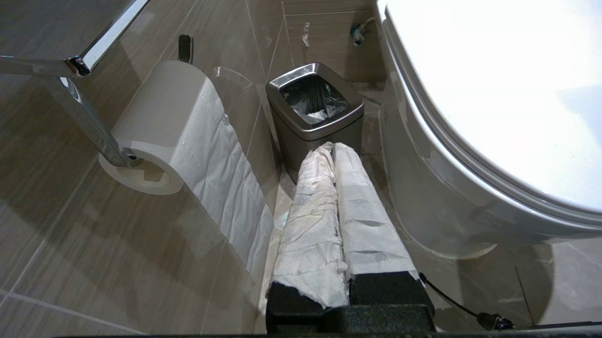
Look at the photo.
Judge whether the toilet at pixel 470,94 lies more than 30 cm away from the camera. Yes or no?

yes

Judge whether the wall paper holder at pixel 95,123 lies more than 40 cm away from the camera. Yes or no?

no

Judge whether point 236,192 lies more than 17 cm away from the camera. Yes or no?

yes

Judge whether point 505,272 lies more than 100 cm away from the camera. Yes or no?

no

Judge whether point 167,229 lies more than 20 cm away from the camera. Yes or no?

yes

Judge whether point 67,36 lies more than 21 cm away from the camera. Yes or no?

no

